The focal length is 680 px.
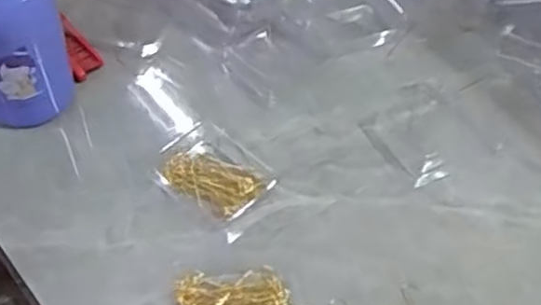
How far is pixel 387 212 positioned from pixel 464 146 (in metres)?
0.093

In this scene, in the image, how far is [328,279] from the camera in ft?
1.519

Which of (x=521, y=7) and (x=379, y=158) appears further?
(x=521, y=7)

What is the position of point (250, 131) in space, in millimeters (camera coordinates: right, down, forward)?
(-16, -17, 544)

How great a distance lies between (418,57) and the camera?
1.981ft

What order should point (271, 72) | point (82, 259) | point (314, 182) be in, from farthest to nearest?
point (271, 72), point (314, 182), point (82, 259)

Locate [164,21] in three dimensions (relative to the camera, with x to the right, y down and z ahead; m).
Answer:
(-0.095, -0.117, 0.600)

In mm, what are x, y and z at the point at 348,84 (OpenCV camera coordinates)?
(66, -58, 581)

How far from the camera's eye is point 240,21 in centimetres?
59.0

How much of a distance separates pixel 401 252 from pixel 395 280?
0.90 inches

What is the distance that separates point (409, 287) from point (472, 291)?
0.136ft

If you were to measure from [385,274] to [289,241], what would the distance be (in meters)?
0.069

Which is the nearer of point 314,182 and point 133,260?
point 133,260

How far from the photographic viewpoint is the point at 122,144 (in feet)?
1.732

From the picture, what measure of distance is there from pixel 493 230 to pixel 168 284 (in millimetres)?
232

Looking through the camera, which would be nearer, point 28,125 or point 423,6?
point 28,125

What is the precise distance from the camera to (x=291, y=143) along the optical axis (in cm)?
53.8

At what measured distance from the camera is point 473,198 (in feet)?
1.682

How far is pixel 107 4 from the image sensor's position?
2.023 feet

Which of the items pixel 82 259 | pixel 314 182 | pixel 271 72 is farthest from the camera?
pixel 271 72

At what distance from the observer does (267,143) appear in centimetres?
53.7

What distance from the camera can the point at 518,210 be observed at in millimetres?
510

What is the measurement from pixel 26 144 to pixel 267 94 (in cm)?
20.0
